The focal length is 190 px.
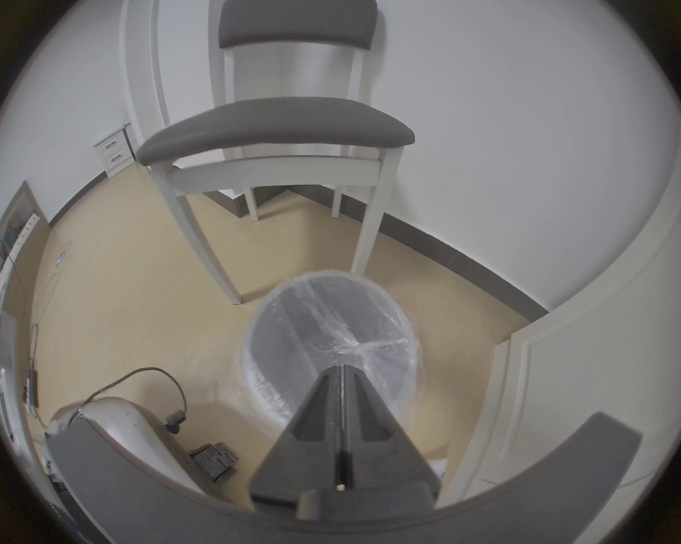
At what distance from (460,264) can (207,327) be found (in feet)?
2.70

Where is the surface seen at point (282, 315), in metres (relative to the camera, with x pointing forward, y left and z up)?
(0.269, 0.088, -0.066)

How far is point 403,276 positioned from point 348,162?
17.66 inches

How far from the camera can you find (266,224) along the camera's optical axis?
2.267 ft

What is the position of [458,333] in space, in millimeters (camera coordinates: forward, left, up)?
(494, -361, -186)

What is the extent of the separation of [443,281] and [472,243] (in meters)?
0.16

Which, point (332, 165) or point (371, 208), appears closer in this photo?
point (332, 165)

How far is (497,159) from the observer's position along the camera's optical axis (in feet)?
1.09

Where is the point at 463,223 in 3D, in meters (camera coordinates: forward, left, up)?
(0.502, -0.379, 0.150)

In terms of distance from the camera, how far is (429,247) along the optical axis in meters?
0.62

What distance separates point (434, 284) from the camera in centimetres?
59.2

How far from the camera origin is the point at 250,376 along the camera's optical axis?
18.8 centimetres

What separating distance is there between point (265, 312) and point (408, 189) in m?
0.54

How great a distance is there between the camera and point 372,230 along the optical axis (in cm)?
33.7

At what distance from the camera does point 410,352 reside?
230 millimetres

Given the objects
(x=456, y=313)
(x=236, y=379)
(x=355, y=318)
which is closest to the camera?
(x=355, y=318)

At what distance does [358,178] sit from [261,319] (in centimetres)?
24.3

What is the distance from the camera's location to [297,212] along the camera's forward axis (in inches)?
29.41

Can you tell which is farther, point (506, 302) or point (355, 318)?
point (506, 302)

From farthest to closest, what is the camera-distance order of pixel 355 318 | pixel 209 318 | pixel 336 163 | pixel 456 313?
pixel 456 313, pixel 209 318, pixel 355 318, pixel 336 163

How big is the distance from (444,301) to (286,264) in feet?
1.73

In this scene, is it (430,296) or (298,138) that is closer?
(298,138)

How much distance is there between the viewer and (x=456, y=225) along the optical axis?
52.1cm
